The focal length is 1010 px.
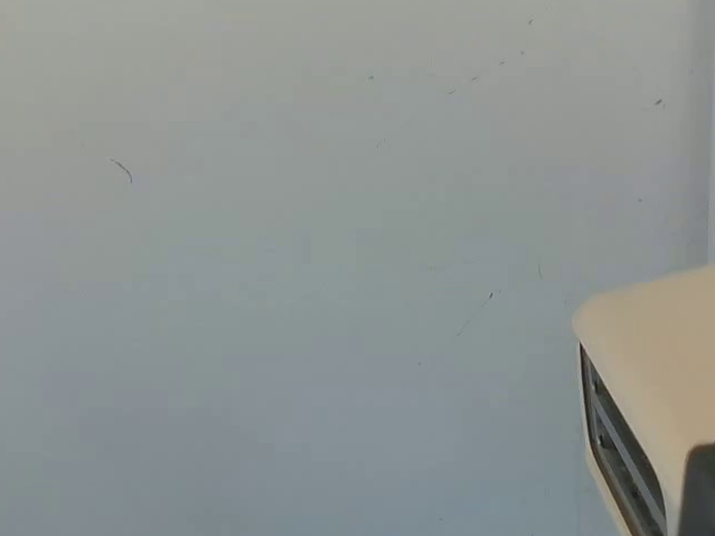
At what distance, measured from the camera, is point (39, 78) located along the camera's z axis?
72.0 centimetres

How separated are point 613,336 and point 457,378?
33.2 centimetres

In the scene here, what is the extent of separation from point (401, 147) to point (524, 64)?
111mm

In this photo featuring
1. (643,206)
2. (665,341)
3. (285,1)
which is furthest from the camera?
(643,206)

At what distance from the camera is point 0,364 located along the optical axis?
840 mm

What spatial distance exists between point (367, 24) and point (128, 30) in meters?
0.17

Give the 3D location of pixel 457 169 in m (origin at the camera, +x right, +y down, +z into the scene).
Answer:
(0.079, -0.078, 0.807)

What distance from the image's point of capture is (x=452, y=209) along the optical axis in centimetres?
82.6

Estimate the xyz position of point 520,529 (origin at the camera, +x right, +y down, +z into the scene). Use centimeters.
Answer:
(16.6, 26.7, 103.4)

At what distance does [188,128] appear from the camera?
755 millimetres

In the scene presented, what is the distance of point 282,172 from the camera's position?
786 millimetres

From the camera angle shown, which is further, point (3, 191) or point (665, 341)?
point (3, 191)

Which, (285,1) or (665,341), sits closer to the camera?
(665,341)

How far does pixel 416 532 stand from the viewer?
3.329 feet

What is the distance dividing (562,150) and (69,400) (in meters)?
0.46

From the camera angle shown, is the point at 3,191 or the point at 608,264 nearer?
the point at 3,191

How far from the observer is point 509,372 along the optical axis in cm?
92.1

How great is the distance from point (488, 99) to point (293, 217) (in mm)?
178

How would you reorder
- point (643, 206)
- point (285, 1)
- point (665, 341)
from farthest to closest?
1. point (643, 206)
2. point (285, 1)
3. point (665, 341)

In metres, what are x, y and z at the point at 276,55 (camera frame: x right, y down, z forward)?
(-0.058, -0.154, 0.735)

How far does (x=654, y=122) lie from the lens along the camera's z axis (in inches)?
31.76

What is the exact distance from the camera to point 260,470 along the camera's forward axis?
0.94 meters

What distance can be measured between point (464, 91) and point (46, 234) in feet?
1.12
